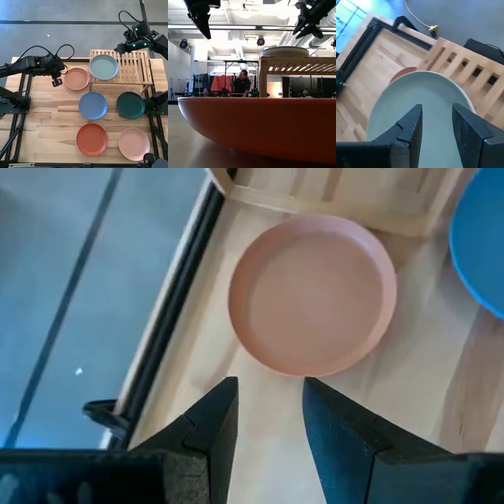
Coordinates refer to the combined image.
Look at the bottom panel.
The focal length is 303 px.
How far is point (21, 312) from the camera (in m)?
1.840
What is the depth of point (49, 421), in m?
1.637
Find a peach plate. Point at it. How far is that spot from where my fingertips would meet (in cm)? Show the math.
Where the fingertips would meet: at (274, 391), depth ≈ 11.0 cm
Peach plate: at (313, 294), depth ≈ 35.2 cm
Forward = object depth − fingertip depth = 35.2 − 11.0 = 24.2 cm
Right of the fingertips ≈ 6.7 cm
Down from the fingertips ≈ -7.0 cm
Total distance = √(forward² + right² + down²) = √(24.2² + 6.7² + (-7.0)²) = 26.1 cm
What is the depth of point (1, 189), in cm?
209.3
